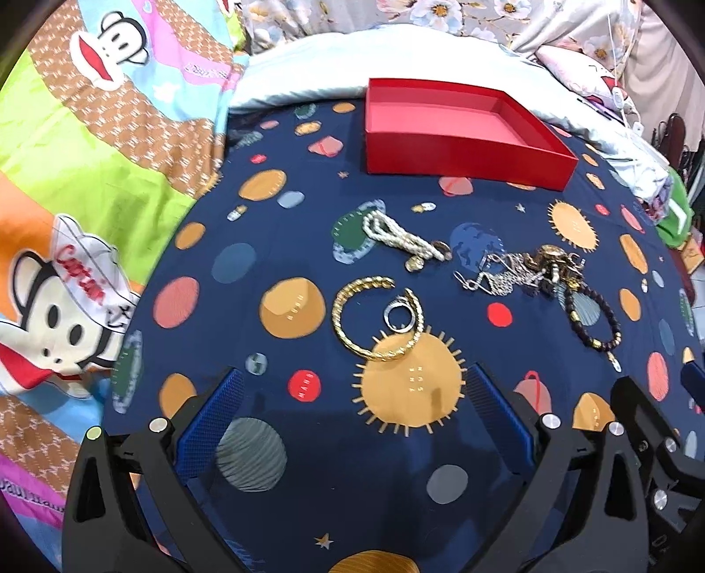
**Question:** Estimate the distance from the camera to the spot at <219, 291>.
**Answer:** About 198 millimeters.

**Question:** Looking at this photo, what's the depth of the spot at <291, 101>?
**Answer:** The spot at <291, 101> sits about 387 millimeters away.

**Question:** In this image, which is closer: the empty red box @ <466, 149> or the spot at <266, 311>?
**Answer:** The spot at <266, 311> is in front.

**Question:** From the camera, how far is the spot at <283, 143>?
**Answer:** I'd estimate 324 millimeters.

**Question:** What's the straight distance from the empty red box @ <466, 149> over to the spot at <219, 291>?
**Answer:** 257 millimeters or so.

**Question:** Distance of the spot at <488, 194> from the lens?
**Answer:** 238 millimeters or so.

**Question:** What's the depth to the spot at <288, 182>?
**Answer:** The depth is 268 millimeters.

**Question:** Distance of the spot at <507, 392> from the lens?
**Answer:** Depth: 82 millimeters.

